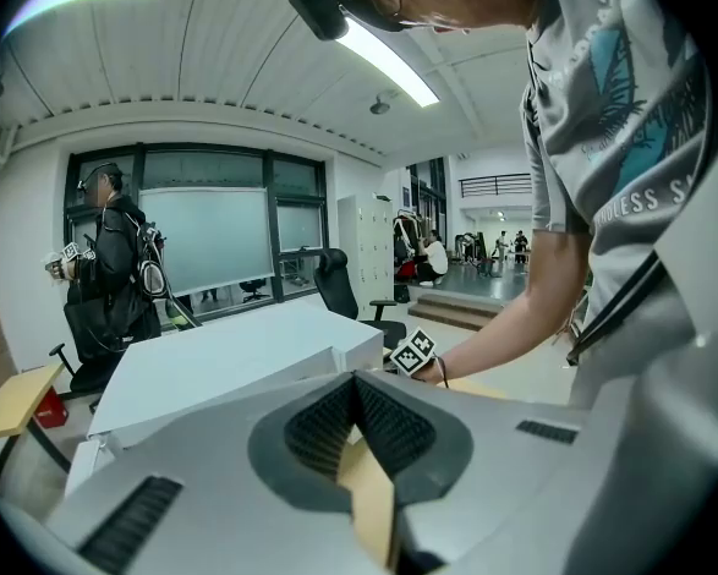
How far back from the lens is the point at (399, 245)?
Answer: Around 382.6 cm
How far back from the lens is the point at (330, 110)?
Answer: Around 188.7 cm
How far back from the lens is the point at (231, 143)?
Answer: Around 177.5 cm
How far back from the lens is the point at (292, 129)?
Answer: Around 202.1 cm
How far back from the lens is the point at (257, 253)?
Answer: Around 241.3 cm
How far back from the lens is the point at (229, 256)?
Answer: Around 212.7 cm
